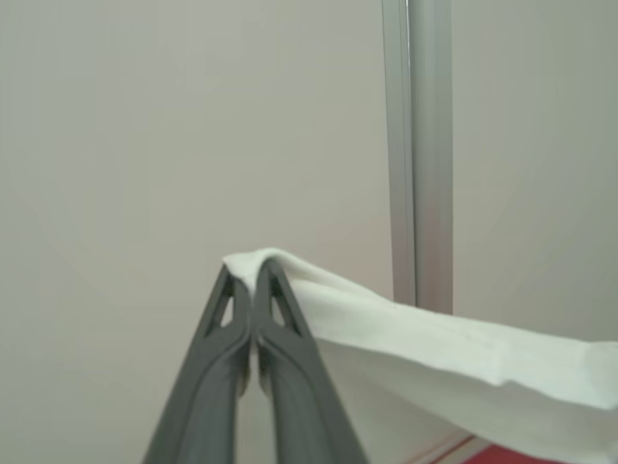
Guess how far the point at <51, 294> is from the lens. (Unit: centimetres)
about 31.0 cm
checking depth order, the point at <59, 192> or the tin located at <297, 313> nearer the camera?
not in view
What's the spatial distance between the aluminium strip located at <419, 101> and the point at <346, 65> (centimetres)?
about 8.1 cm
